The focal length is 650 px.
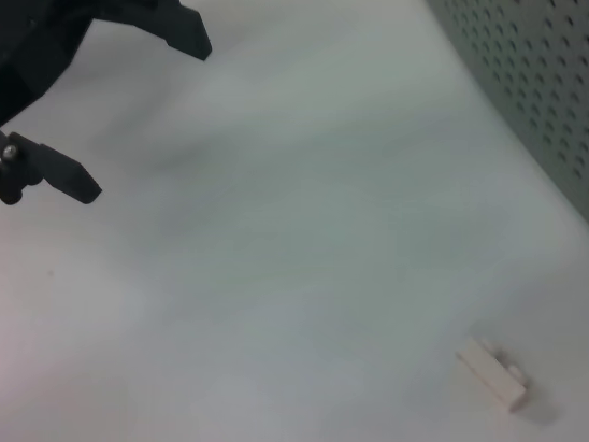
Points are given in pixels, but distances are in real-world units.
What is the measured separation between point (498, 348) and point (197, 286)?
0.505 feet

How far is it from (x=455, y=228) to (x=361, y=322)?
66mm

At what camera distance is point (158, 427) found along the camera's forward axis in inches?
12.35

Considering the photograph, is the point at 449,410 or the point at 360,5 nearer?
the point at 449,410

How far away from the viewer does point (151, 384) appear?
0.325 meters

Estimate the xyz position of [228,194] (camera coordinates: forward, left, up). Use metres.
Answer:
(0.366, 0.037, 0.015)

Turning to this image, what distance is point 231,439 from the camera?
11.88 inches

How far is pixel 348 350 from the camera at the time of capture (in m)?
0.306

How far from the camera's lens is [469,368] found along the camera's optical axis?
0.941 feet

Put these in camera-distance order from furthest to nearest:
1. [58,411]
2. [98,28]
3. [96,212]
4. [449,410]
[98,28] > [96,212] > [58,411] > [449,410]

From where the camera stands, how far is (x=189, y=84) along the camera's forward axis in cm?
41.2

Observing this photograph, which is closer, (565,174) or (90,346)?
(565,174)

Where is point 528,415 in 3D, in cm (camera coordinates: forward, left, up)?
(27.3, -9.9, -8.2)

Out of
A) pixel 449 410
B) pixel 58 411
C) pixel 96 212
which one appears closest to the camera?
pixel 449 410

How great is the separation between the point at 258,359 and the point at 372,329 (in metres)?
0.057

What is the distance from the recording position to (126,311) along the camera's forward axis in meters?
0.348

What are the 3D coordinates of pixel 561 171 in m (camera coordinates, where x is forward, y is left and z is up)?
(0.287, -0.119, 0.022)

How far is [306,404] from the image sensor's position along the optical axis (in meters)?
0.300

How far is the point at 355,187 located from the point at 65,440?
0.192 meters

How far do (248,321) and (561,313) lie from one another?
14.8 cm

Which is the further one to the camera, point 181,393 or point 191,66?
point 191,66

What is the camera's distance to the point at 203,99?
0.403 m

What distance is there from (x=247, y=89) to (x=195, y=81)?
3.7 centimetres
